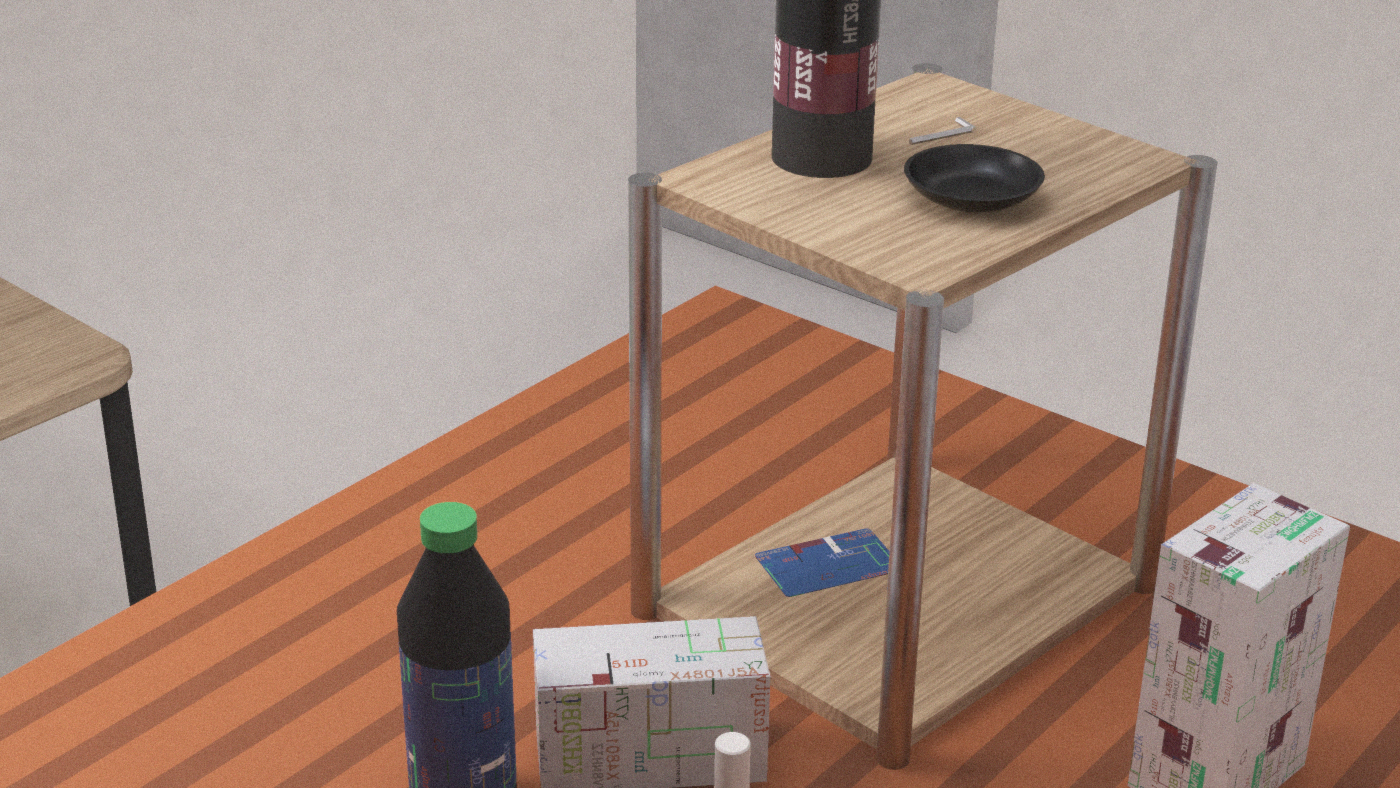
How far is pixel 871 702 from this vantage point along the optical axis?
1.30m

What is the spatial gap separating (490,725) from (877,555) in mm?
354

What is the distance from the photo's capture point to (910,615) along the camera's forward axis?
47.81 inches

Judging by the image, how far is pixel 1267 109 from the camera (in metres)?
3.85

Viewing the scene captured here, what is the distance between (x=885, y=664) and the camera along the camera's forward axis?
1237mm

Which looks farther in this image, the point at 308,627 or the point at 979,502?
the point at 979,502

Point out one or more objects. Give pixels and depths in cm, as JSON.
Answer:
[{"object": "bowl", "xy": [973, 176], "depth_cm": 125.2}, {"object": "hex key", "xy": [947, 133], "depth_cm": 131.0}]

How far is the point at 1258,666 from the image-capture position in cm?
117.1

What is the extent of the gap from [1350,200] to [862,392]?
2.10 meters

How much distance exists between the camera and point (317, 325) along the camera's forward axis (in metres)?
3.10

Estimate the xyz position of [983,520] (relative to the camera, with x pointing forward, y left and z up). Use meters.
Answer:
(1.481, -0.194, -0.087)

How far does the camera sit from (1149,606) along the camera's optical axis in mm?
1416

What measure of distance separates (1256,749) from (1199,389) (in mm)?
1800

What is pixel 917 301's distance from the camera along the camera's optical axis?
1122 millimetres

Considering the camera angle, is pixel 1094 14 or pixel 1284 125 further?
pixel 1094 14

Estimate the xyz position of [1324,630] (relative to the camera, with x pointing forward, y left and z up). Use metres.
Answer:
(1.221, -0.353, -0.134)

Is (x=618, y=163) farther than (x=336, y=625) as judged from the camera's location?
Yes

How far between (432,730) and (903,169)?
42.3 centimetres
